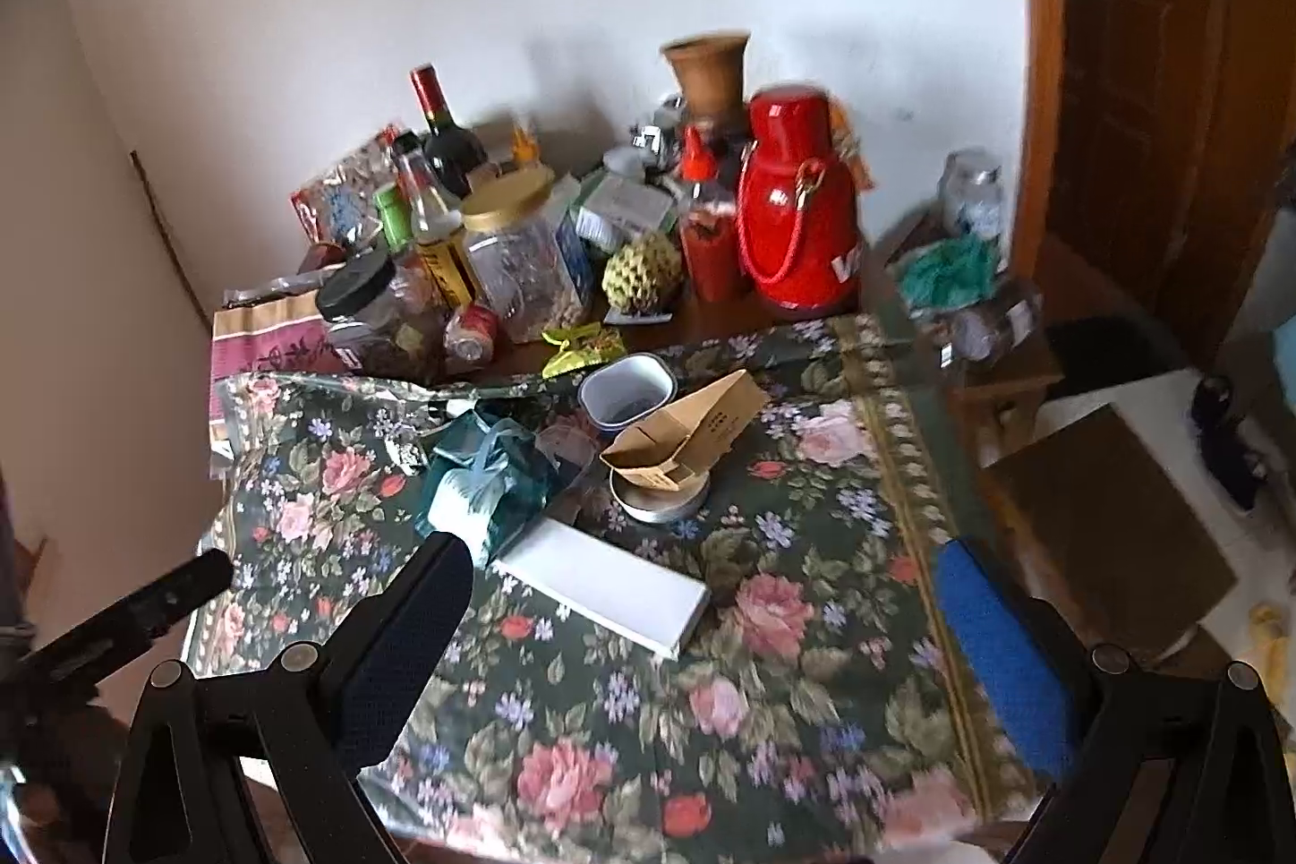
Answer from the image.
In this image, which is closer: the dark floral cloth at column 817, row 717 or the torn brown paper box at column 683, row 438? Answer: The dark floral cloth
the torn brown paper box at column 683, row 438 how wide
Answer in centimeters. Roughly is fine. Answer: About 5 cm
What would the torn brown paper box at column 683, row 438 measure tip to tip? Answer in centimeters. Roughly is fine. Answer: About 12 cm
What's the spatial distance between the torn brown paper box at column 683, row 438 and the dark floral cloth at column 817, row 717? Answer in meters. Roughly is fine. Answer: About 0.20 m
